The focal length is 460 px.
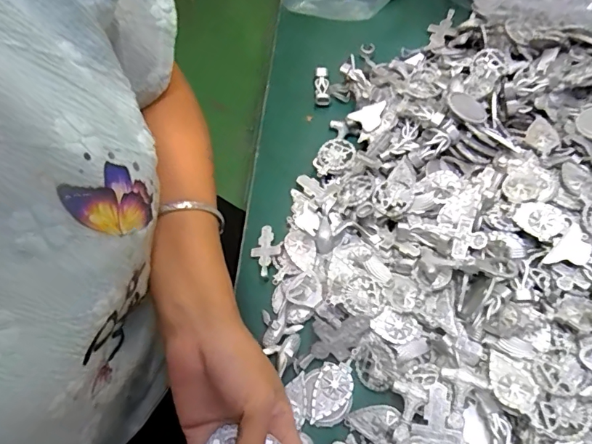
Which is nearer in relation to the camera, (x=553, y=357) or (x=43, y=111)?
(x=43, y=111)

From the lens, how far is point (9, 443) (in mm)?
206

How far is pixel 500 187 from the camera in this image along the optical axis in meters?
0.375

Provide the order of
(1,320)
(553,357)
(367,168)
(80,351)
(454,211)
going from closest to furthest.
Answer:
1. (1,320)
2. (80,351)
3. (553,357)
4. (454,211)
5. (367,168)

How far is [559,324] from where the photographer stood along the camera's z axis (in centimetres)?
32.7

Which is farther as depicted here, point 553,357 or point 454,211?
point 454,211

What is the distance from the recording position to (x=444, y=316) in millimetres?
338

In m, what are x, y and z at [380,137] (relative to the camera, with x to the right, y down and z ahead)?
(0.077, -0.077, 0.423)

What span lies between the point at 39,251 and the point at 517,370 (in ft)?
0.996

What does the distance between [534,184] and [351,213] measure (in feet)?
0.482

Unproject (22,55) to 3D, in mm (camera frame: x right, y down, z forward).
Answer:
(-121, -74, 208)

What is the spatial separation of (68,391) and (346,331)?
189mm

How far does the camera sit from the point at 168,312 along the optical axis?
30.8 cm

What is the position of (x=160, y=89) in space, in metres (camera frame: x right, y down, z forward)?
(-0.103, -0.100, 0.353)

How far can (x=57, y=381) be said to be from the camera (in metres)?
0.219

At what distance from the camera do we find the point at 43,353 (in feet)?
0.696

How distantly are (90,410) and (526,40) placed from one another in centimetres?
48.8

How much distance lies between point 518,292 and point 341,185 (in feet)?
0.555

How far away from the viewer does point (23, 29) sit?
8.11 inches

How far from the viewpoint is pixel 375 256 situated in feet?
1.224

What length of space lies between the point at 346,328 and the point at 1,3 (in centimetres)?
27.8

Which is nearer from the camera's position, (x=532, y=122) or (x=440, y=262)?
(x=440, y=262)

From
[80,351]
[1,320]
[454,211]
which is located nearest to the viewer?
[1,320]
